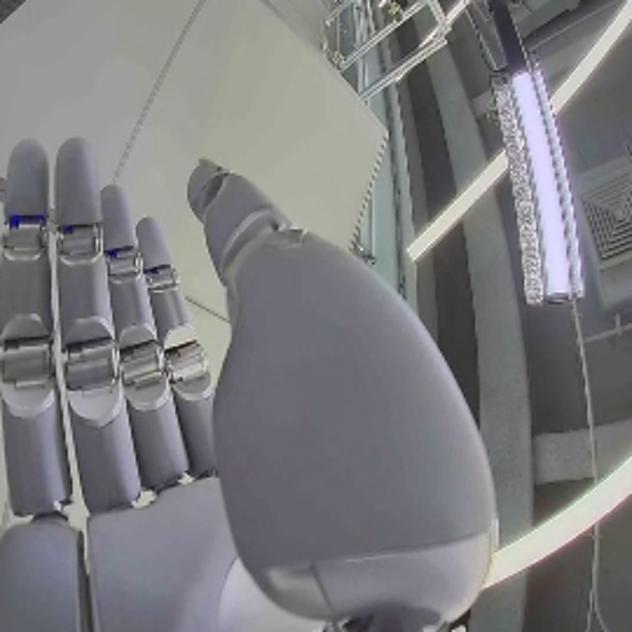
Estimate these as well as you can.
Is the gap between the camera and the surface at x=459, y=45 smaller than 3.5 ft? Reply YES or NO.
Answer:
NO
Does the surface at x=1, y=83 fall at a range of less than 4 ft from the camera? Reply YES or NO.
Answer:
YES
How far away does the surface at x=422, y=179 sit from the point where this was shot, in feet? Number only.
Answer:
7.5
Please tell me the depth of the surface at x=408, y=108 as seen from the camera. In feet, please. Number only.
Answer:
7.6
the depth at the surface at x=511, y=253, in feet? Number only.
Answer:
6.3
